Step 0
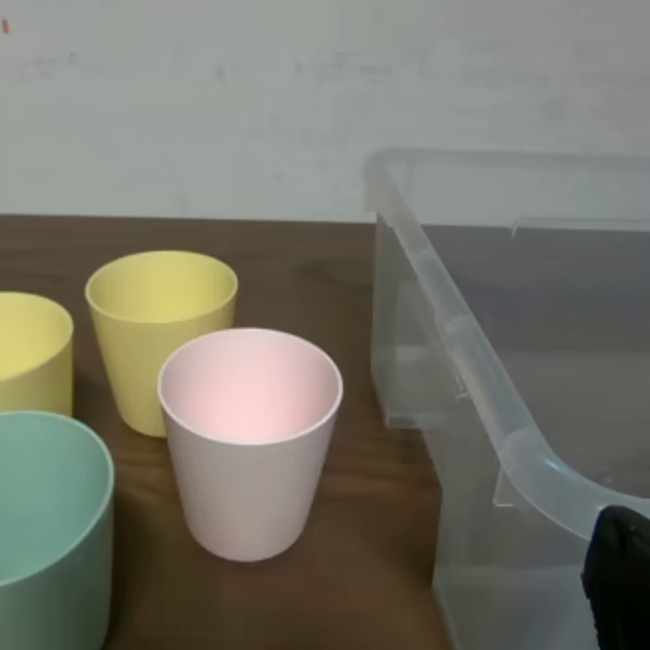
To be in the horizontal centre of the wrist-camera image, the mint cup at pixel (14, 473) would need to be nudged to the right.
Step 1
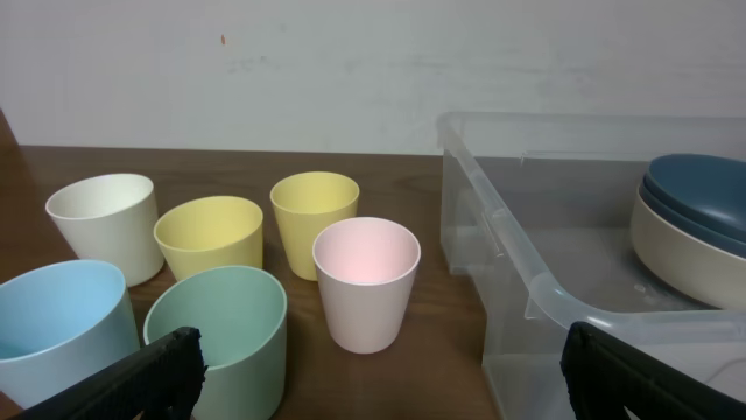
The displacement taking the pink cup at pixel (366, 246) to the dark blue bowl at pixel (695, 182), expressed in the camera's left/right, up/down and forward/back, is 28.9 cm right, 5.4 cm up and 2.7 cm forward.
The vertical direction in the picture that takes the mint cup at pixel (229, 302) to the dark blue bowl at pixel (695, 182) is up.
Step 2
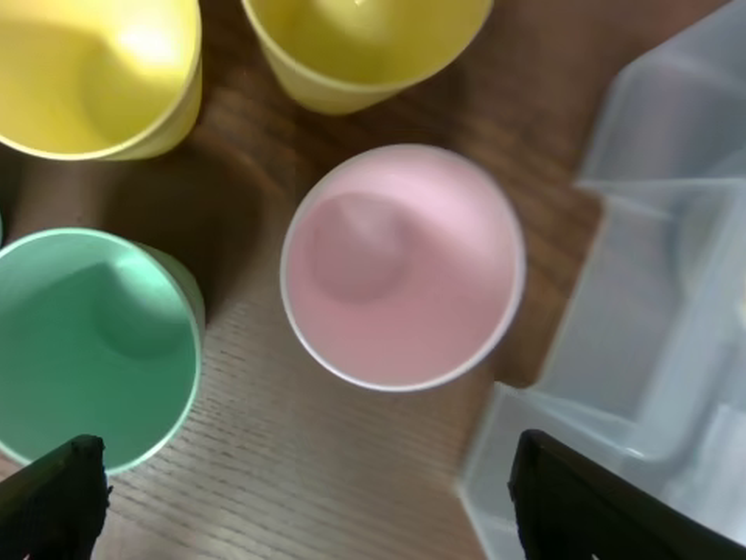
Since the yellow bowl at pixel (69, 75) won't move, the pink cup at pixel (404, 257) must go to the left in the image to meet it.
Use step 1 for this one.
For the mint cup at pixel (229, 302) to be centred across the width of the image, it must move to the right.
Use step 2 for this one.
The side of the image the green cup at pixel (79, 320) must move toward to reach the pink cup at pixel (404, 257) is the right.
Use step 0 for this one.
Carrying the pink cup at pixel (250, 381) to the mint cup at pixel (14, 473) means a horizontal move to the left in the frame.
